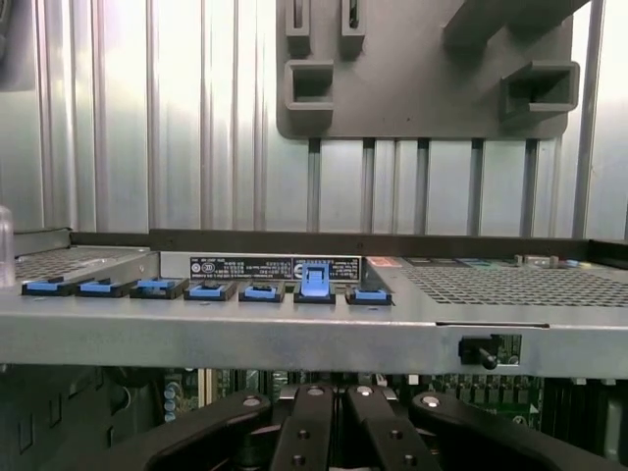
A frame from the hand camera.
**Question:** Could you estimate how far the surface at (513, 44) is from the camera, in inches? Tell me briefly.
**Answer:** The camera is separated from the surface at (513, 44) by 10.6in.

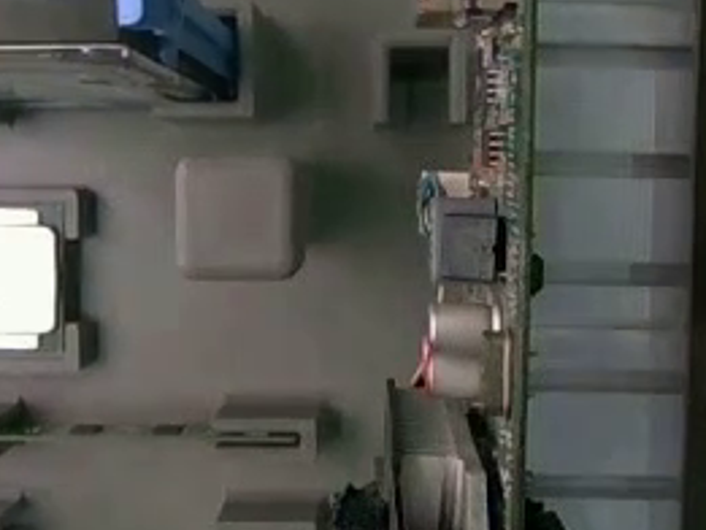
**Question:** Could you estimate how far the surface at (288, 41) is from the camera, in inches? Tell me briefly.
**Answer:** The camera is separated from the surface at (288, 41) by 15.1in.

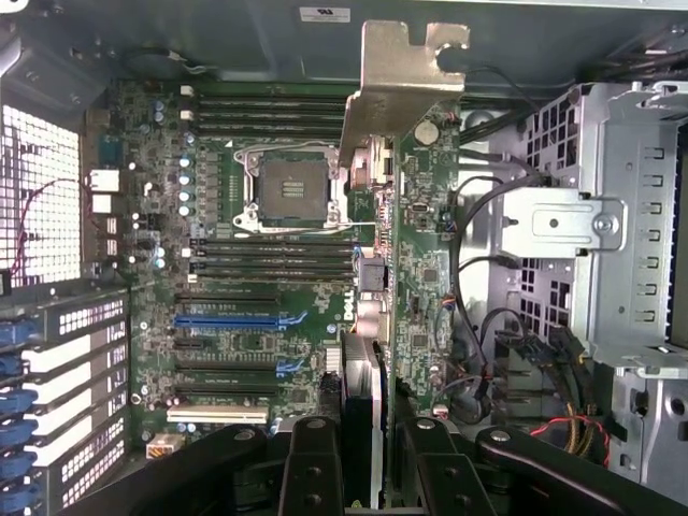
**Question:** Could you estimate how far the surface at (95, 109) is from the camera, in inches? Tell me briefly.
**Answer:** The camera is separated from the surface at (95, 109) by 13.1in.

